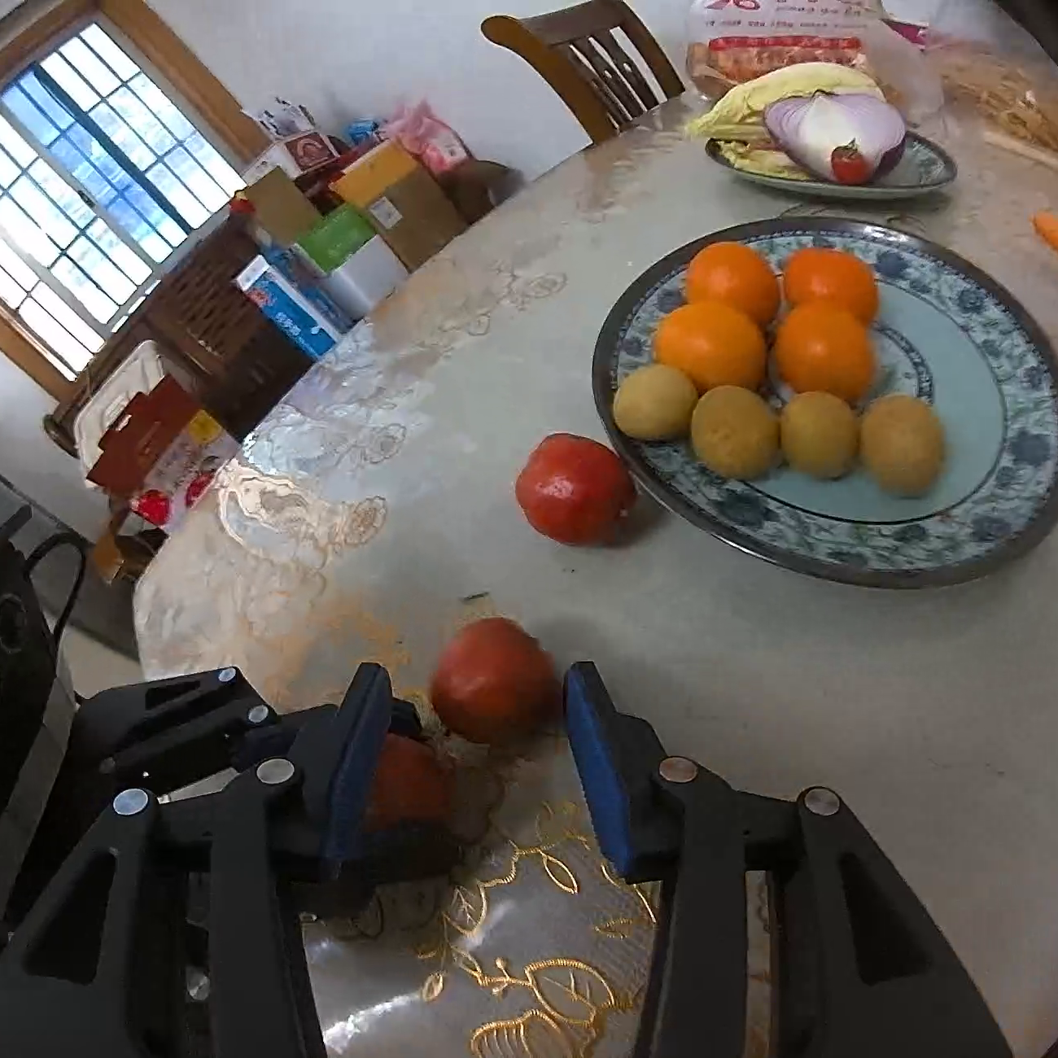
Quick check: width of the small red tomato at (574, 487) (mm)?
The small red tomato at (574, 487): about 30 mm.
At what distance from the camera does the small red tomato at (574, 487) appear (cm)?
12.8 cm from the camera.
